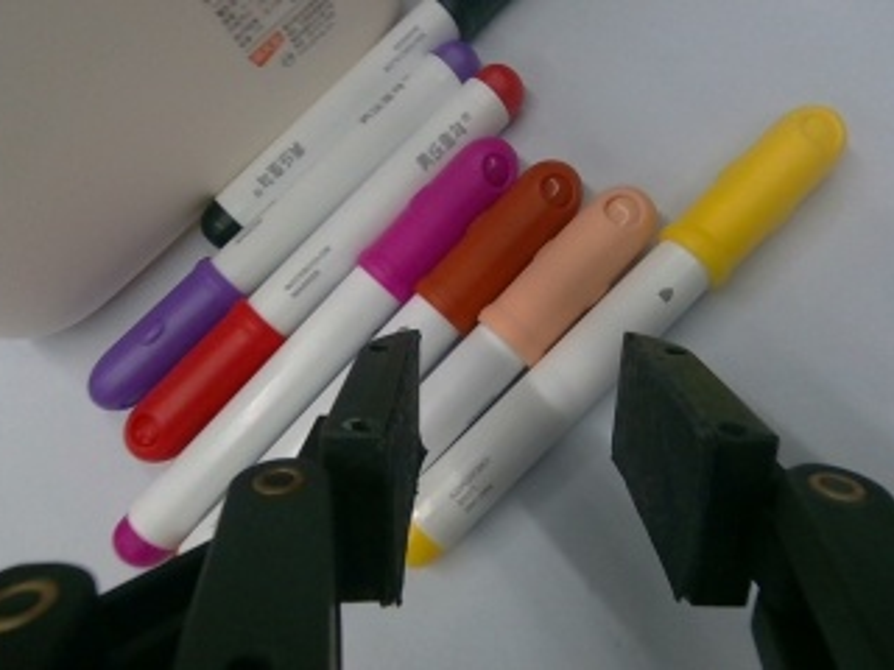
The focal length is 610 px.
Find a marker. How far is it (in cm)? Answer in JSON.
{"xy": [476, 180], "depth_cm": 14.3}
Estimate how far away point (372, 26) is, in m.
0.159
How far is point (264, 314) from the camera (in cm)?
14.7
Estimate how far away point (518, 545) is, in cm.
13.2
